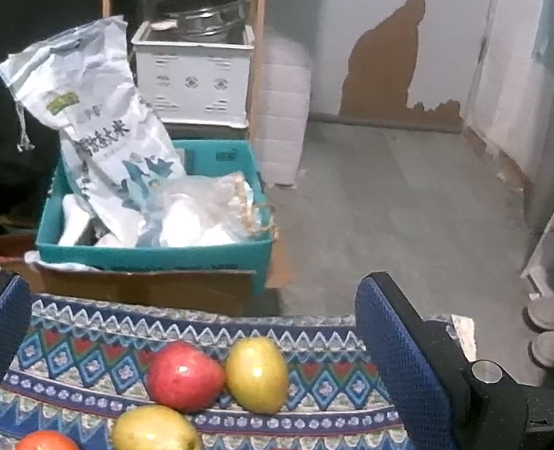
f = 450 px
From the viewpoint of this photo, pixel x=376, y=155 is 161.8 cm away.
When pixel x=36, y=11 and pixel x=425, y=13 are compared by distance to the camera, the closer is pixel x=36, y=11.
In this image, the depth of pixel x=294, y=83 is roughly 117.2 cm.
Looking at pixel x=549, y=254 and pixel x=482, y=170, what sits nearer the lens is pixel x=549, y=254.
From pixel x=549, y=254 to pixel x=36, y=11 it is 134.7 cm.
